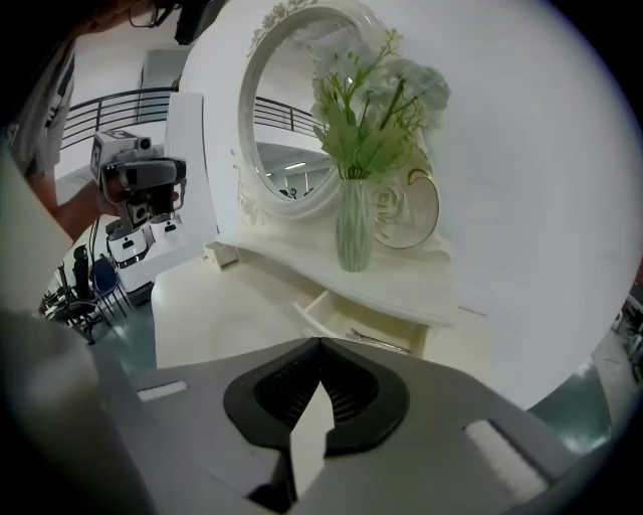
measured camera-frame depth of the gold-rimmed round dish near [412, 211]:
21.2 centimetres
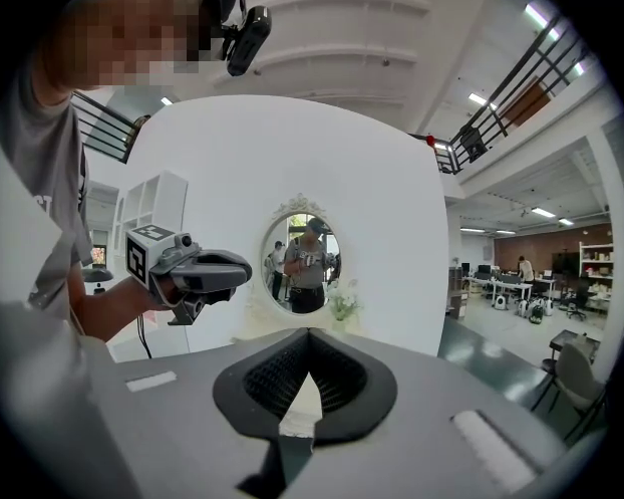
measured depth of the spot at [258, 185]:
87.4 centimetres
